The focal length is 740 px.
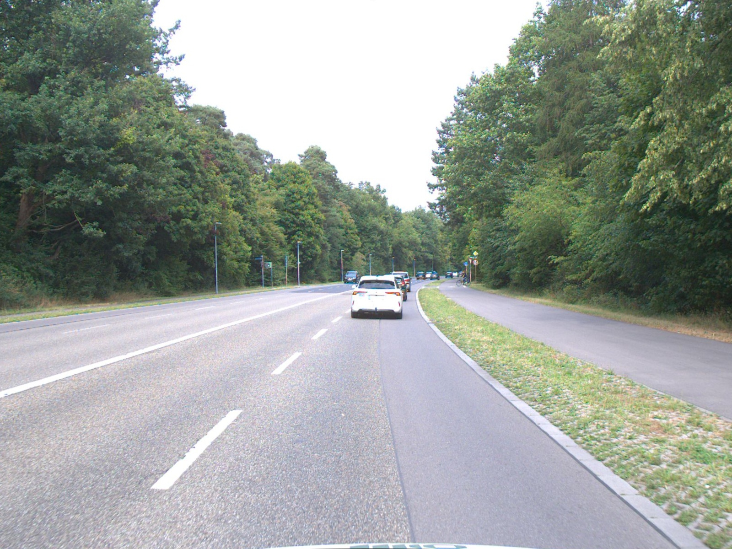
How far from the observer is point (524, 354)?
45.1 feet

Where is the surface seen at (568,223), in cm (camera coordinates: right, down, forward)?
(1084, -263, 3953)

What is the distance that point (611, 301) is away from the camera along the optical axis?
29656 mm

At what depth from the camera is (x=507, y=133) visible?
53.9 meters

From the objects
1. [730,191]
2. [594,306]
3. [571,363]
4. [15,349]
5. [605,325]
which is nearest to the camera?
[571,363]

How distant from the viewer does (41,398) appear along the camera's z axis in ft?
29.0

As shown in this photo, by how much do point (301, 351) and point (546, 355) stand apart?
4629 mm

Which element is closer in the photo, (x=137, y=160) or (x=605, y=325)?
(x=605, y=325)

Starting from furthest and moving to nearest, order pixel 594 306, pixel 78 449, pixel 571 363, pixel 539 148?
pixel 539 148 > pixel 594 306 > pixel 571 363 > pixel 78 449

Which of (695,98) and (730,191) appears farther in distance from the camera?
(695,98)

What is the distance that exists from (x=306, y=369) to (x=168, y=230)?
39149 millimetres

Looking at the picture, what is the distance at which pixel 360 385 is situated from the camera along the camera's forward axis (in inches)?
394

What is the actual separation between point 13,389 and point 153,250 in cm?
4075

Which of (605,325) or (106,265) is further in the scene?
(106,265)

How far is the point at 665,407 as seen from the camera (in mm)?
8329

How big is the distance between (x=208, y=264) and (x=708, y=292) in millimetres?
45537

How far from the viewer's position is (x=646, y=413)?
8039mm

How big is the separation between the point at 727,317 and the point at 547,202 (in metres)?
19.3

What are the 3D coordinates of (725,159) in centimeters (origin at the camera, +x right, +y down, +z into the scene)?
(765, -232, 1567)

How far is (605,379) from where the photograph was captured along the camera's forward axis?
10561 millimetres

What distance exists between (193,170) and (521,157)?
23.0 metres

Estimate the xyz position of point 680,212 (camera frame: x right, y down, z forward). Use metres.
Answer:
(9.03, -1.69, 21.14)

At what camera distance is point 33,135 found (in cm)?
3983
